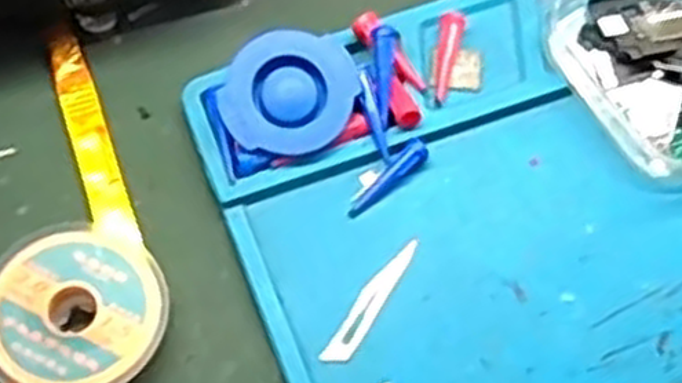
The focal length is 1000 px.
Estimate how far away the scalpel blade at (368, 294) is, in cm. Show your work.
Opposite edges: (410, 240), (331, 364)
Physical size ≈ 3.8 cm
Apparent size = √((410 - 331)² + (364 - 240)²) = 147 px
Depth = focal length · physical size / apparent size = 1000 · 3.8 / 147 = 25.9 cm
